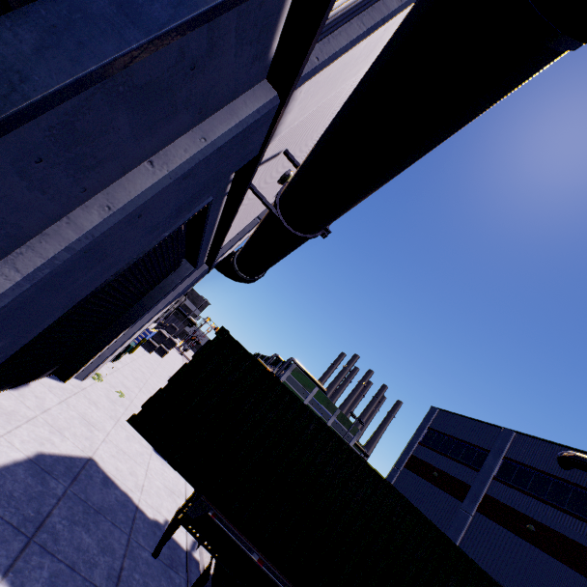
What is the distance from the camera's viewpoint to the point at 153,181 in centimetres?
238

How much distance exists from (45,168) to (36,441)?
17.9 feet

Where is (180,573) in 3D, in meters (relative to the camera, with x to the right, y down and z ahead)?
(-1.91, 4.71, 5.15)

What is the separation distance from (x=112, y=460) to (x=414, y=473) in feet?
98.6

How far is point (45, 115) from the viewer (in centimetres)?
142

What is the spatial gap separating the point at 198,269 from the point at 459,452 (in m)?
28.9

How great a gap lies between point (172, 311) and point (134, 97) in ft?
151

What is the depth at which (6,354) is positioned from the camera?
3.37 metres

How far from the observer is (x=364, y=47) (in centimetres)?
357

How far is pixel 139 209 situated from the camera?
2439 mm

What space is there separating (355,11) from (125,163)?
9.22 ft

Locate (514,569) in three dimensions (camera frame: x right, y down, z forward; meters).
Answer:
(13.52, 16.92, 18.80)

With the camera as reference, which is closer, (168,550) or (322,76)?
(322,76)

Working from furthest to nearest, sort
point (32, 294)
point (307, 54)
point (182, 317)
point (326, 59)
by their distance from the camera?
point (182, 317) > point (326, 59) > point (307, 54) > point (32, 294)

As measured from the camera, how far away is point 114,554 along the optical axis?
4.36 m

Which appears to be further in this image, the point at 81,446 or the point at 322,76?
the point at 81,446

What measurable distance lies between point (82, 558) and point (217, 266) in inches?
355

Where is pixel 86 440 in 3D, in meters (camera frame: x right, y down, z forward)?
(-4.25, 3.02, 6.31)

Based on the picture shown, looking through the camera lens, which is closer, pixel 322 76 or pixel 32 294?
pixel 32 294

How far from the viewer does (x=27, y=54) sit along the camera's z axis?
128 cm

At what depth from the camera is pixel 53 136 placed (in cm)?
154

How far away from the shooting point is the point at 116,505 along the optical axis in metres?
5.32

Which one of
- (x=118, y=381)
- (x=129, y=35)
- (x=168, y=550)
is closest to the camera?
(x=129, y=35)
